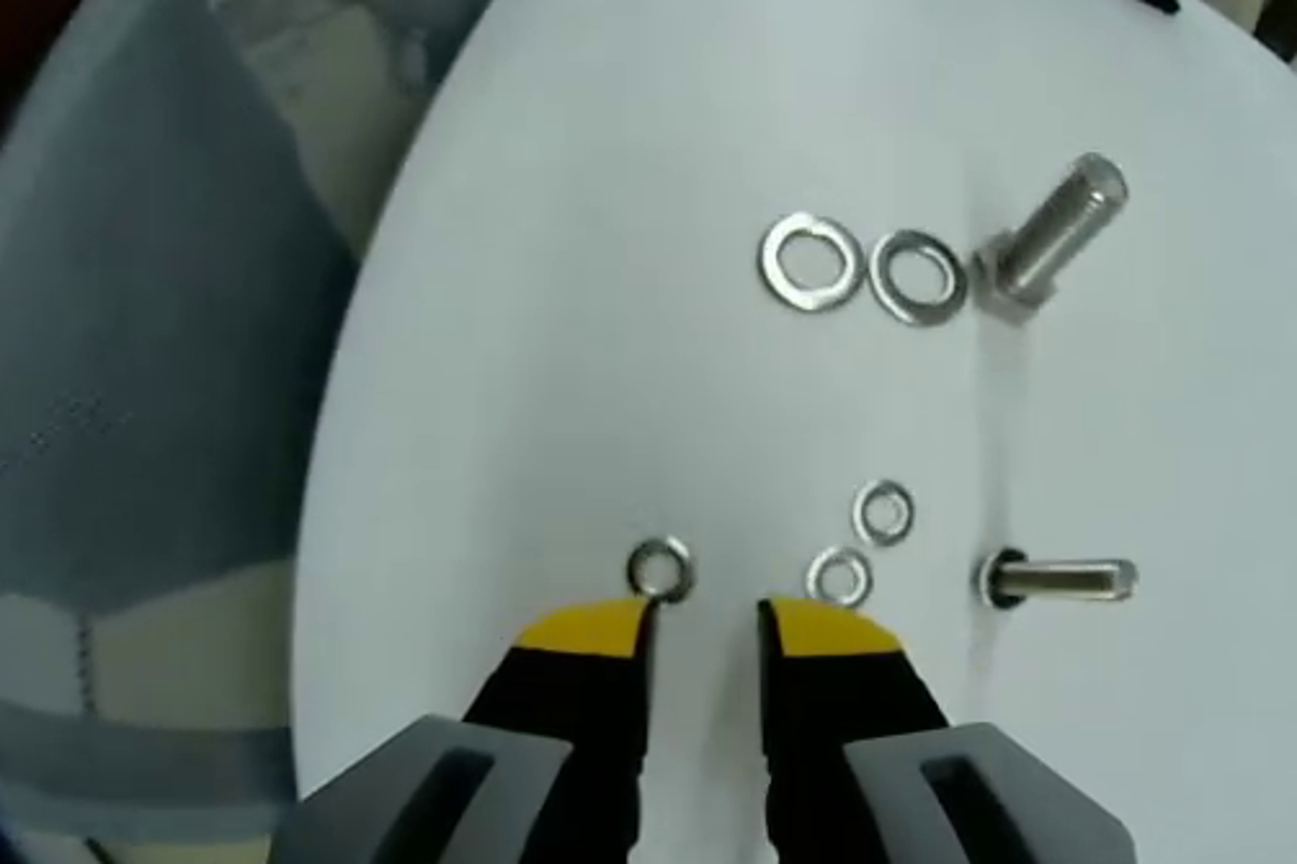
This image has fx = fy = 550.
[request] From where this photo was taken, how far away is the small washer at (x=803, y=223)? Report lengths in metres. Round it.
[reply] 0.18 m
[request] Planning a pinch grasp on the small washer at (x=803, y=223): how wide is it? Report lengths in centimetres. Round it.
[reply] 3 cm
